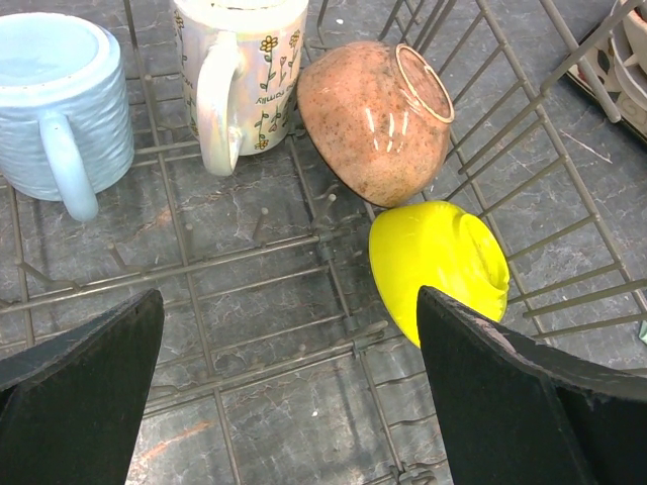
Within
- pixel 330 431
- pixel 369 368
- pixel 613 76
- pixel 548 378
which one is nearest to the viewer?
pixel 548 378

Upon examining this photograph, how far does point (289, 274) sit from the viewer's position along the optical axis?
36.8 centimetres

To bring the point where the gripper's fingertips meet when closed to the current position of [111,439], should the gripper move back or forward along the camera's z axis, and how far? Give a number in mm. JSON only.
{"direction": "back", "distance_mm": 47}

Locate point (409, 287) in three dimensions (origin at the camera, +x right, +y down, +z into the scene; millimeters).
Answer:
(52, 28, 273)

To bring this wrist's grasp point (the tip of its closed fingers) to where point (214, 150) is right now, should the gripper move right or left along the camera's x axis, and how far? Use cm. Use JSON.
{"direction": "left", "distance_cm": 5.6}

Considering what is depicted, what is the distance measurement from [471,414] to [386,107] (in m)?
0.22

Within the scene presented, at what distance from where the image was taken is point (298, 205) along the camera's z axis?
1.286 feet

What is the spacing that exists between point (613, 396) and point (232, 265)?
0.32 meters

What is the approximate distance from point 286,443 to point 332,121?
0.773ft

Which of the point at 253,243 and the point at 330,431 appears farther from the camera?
the point at 253,243

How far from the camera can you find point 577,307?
435mm

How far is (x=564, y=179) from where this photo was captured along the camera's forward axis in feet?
1.59

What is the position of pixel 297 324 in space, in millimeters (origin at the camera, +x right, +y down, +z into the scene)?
(-22, 67, 357)

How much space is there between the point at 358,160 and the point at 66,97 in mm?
177

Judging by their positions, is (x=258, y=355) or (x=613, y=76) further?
(x=613, y=76)

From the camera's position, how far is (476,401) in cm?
10.2

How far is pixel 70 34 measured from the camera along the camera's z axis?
26.3 cm

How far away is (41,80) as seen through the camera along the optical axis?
0.762 feet

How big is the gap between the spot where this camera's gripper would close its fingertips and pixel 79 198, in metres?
0.16

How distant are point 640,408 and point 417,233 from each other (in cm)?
22.6

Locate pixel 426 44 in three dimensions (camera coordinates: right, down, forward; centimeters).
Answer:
(8.4, -16.4, 36.7)

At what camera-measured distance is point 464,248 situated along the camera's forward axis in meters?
0.28

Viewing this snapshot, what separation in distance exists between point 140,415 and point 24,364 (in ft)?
0.16

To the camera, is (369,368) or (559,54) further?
(559,54)

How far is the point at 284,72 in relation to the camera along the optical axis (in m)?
0.29

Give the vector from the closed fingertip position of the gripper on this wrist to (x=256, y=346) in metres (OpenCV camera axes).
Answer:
(-0.042, 0.063, 0.195)

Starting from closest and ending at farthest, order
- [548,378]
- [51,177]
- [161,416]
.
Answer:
[548,378], [51,177], [161,416]
